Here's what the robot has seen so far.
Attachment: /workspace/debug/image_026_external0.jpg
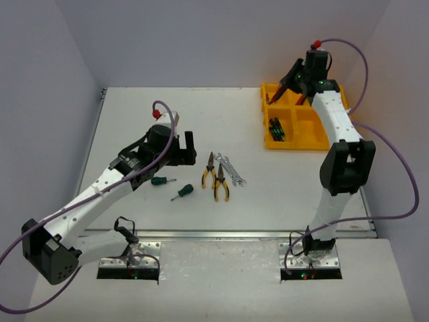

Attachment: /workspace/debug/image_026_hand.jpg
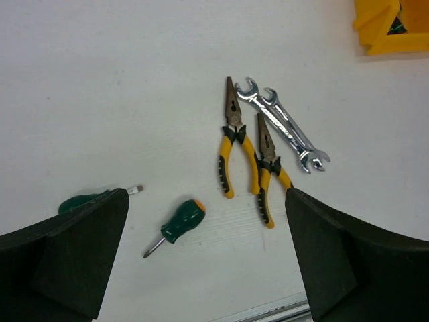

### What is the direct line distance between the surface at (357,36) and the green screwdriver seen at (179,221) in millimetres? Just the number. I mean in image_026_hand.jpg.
396

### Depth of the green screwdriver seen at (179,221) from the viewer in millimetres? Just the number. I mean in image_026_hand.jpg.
314

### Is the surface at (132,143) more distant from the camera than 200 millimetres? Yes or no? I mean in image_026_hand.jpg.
yes

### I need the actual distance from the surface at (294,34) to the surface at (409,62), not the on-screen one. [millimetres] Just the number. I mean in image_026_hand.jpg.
214

